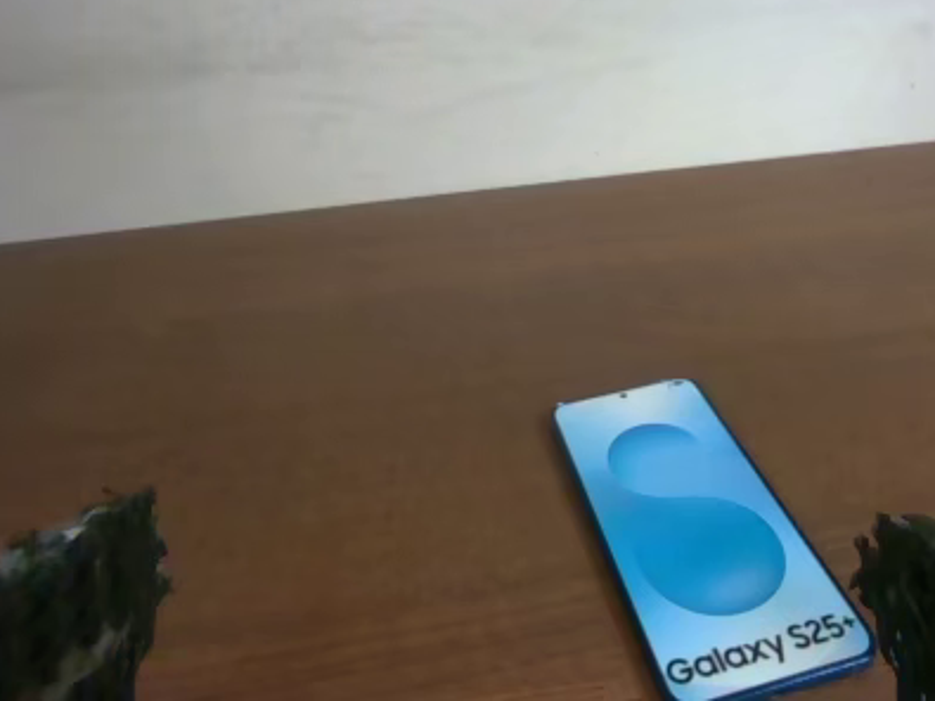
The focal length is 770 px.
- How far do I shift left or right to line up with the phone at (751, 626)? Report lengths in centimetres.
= 7.9 right
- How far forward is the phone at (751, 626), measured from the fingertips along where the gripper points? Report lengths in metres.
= 0.118
